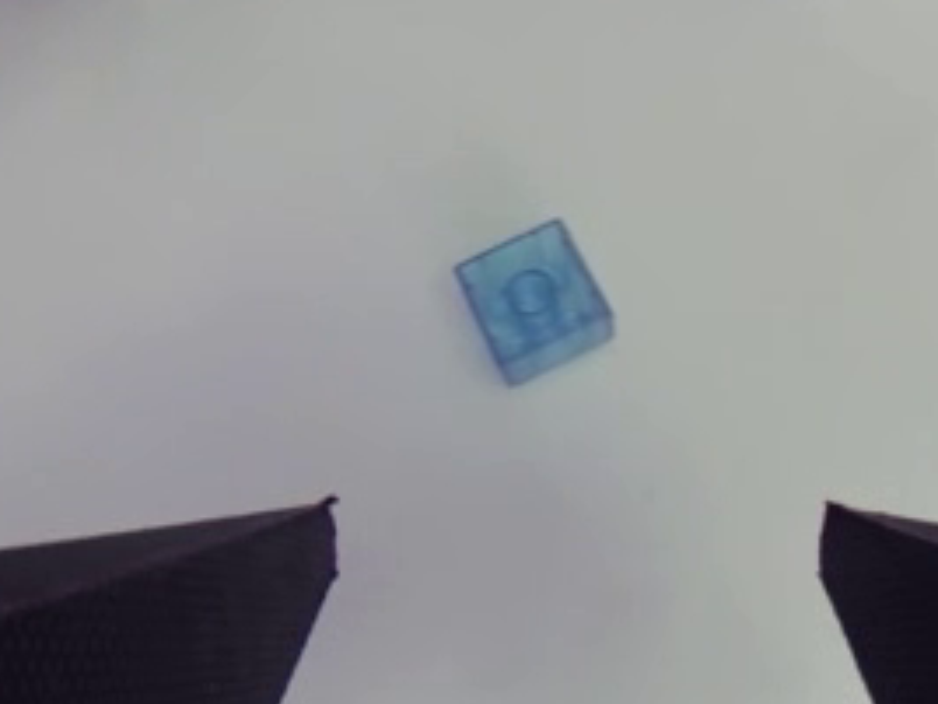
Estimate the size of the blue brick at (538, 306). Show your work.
Actual size ≈ 3.4 cm
Opposite edges: (508, 244), (565, 360)
Apparent size = √((565 − 508)² + (360 − 244)²) = 129 px
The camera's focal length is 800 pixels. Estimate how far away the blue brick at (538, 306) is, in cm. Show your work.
Distance = focal length × actual size / apparent size = 800 × 3.4 / 129 = 21.1 cm
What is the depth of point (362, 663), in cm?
19.2
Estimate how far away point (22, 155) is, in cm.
26.2
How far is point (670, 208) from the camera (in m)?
0.235
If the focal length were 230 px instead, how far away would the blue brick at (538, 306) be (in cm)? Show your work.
Distance = focal length × actual size / apparent size = 230 × 3.4 / 129 = 6.1 cm
